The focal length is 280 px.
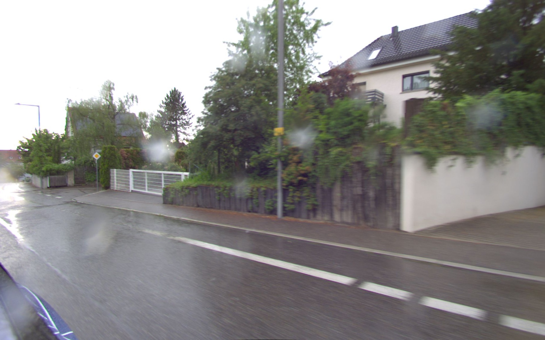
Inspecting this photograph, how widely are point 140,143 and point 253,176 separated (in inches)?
1080

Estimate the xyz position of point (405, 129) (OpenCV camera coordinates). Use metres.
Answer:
(3.24, -0.92, 6.69)

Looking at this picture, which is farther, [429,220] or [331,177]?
[331,177]

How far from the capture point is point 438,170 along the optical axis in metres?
6.03

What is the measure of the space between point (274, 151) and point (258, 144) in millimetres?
1616

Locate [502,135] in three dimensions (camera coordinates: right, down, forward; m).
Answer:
(6.25, -0.87, 7.56)

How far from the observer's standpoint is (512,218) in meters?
7.21

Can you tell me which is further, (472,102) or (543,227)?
(472,102)

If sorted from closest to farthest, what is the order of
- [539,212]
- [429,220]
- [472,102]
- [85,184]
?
[429,220]
[472,102]
[539,212]
[85,184]

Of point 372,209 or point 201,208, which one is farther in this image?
point 201,208

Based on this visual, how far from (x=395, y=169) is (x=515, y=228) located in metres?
2.75

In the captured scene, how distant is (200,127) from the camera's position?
10.3 m

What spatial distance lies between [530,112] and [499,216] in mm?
3588

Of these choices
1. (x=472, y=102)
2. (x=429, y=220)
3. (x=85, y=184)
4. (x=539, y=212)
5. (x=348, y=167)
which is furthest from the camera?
(x=85, y=184)

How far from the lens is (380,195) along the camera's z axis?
629 centimetres

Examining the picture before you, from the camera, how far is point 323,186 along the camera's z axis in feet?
23.6

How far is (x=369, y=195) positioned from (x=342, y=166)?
909 mm

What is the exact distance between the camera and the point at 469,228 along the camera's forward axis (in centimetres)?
608

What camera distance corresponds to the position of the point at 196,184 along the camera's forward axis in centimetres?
1144

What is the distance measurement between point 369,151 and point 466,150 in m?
2.27

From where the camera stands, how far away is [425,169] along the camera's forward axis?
233 inches

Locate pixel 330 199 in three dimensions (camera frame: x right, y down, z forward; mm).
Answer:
(1554, 750, 7098)

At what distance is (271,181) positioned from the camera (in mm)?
9455
